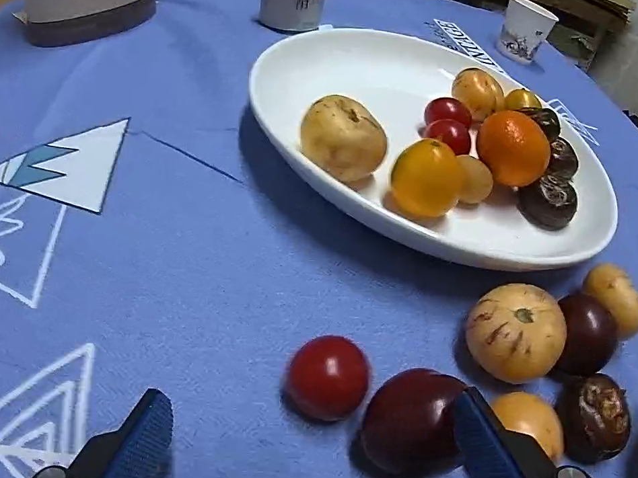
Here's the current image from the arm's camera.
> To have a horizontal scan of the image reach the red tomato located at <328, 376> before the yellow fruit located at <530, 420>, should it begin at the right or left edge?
left
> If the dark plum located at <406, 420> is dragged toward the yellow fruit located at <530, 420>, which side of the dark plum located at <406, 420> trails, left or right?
left
